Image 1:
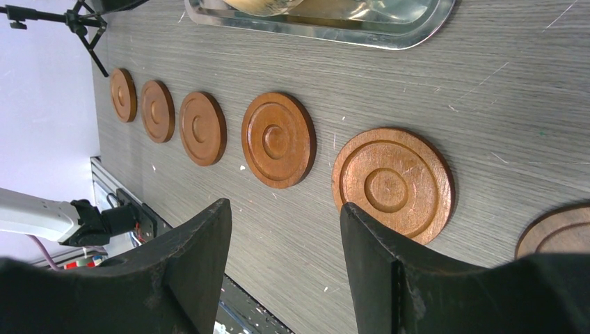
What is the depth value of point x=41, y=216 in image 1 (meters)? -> Approximately 0.511 m
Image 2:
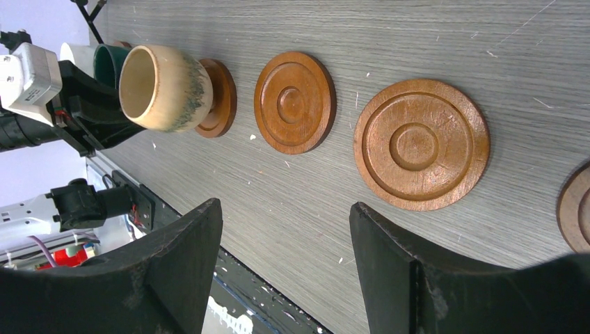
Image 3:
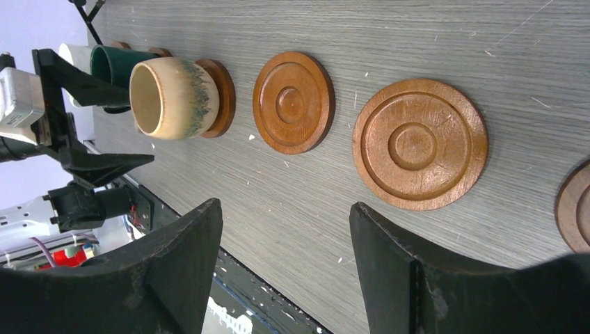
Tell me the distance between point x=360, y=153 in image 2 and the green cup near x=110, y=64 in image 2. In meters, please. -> Approximately 0.432 m
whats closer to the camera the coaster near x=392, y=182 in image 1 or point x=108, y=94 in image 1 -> The coaster near x=392, y=182 in image 1
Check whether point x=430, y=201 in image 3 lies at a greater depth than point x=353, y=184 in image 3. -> No
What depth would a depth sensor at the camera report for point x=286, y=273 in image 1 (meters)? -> Approximately 0.387 m
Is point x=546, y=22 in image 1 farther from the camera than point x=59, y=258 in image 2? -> No
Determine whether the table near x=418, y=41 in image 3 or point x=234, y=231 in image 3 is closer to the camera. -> The table near x=418, y=41 in image 3
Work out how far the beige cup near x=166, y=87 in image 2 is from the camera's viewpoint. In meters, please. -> Approximately 0.332 m
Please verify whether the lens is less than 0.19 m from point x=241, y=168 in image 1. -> No
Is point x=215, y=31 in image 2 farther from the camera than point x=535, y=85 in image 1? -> Yes
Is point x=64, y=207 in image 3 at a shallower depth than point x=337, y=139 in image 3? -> No
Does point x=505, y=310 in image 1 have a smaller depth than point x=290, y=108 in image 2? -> Yes
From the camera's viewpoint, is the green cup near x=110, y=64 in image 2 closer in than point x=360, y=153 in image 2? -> No
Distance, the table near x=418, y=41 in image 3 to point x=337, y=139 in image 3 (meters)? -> Approximately 0.112 m
